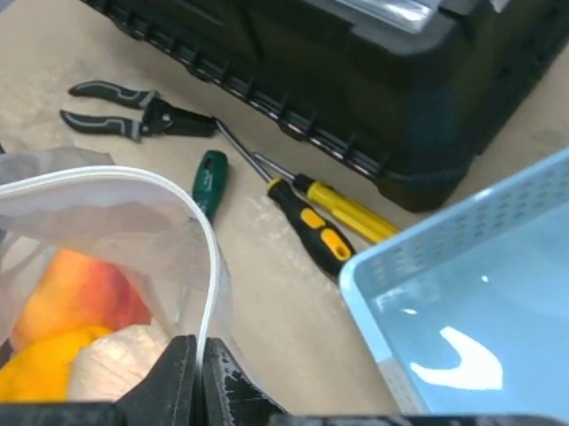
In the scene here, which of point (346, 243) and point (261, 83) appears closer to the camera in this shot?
point (261, 83)

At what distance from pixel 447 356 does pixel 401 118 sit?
0.19m

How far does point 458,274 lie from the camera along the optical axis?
0.44m

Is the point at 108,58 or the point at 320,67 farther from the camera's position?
the point at 108,58

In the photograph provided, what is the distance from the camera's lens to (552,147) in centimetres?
46.5

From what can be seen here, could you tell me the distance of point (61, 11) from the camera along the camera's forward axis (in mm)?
646

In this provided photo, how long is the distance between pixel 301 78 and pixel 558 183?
18.2 cm

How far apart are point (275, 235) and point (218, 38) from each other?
0.559 ft

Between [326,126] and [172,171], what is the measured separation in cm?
20.0

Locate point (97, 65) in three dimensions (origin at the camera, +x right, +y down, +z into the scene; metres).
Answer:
(-0.200, -0.158, 0.602)

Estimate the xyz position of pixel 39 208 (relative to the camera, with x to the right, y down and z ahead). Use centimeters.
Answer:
(-6.3, -0.1, 14.4)

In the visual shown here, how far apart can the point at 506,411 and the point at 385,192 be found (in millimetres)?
172

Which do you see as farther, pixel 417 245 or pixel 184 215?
pixel 417 245

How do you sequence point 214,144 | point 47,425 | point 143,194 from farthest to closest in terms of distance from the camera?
point 214,144 → point 143,194 → point 47,425

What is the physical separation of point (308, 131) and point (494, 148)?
0.17 meters

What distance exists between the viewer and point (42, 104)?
1.976 feet

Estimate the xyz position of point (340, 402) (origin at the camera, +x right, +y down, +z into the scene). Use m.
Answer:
(0.039, 0.137, 0.433)

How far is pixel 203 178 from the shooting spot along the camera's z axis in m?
0.50

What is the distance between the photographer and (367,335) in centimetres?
36.1

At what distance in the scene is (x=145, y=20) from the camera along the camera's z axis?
452mm

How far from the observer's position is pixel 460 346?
1.400ft

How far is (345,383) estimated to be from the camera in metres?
0.44

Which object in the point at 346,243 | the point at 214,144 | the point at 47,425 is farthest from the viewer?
the point at 214,144
